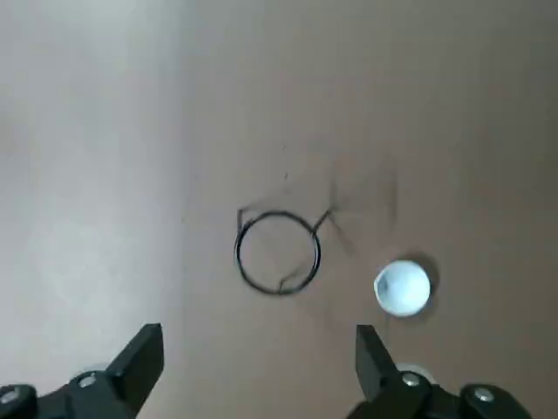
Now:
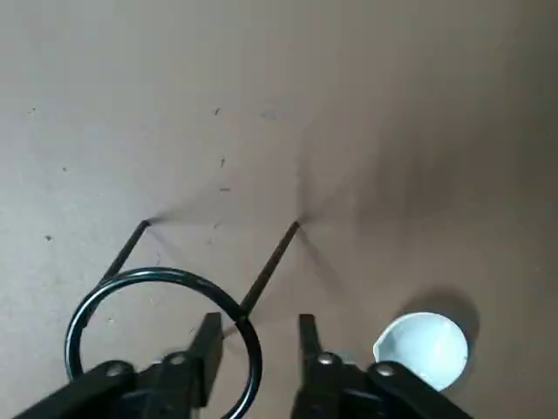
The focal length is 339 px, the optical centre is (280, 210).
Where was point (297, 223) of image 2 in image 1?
[328, 212]
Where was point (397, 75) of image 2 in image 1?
[382, 128]
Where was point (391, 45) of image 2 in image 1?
[379, 113]
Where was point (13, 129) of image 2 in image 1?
[171, 158]
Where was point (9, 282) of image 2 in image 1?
[158, 246]
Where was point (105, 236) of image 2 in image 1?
[217, 218]
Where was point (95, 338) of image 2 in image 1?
[205, 282]
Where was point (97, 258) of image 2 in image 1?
[211, 232]
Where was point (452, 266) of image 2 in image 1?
[420, 236]
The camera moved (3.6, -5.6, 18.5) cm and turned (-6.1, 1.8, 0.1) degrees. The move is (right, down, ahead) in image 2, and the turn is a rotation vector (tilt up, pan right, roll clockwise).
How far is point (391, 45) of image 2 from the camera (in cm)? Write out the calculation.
Match in image 1: (379, 113)
Lens distortion: small
Without the rotation = (379, 113) rotated by (6.1, -1.8, -0.1) degrees = (371, 73)
Shift in y = 73 - 45 = 28 px
Pixels from centre = 73 - 210 = -137 px
Depth = (focal length * move down - pixels from centre * move ahead) / shift = (339 * (-5.6) - (-137) * 18.5) / 28 = (-1898.4 - (-2534.5)) / 28 = 636.1 / 28 = 22.7 cm
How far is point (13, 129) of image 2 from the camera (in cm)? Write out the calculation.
Match in image 1: (171, 158)
Lens distortion: small
Without the rotation = (171, 158) rotated by (6.1, -1.8, -0.1) degrees = (156, 120)
Shift in x = 156 - 13 = 143 px
Pixels from centre = 156 - 280 = -124 px
Depth = (focal length * move right - pixels from centre * move ahead) / shift = (339 * 3.6 - (-124) * 18.5) / 143 = (1220.4 - (-2294)) / 143 = 3514.4 / 143 = 24.6 cm
